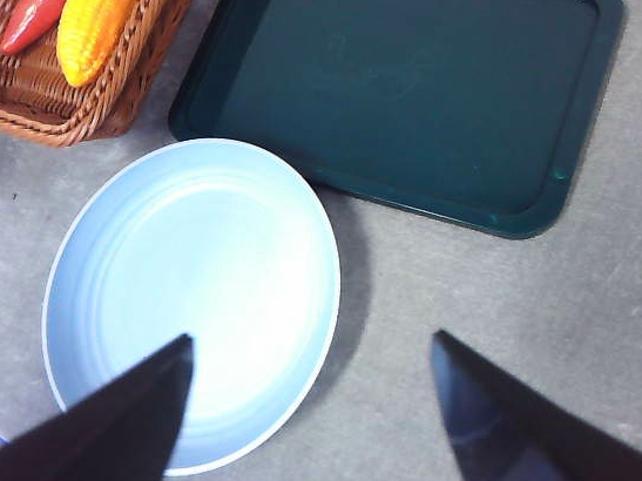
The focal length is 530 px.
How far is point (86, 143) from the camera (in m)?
0.411
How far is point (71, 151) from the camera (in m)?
0.413
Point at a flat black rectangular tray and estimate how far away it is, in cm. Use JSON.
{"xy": [397, 89], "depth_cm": 33.3}
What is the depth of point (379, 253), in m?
0.309
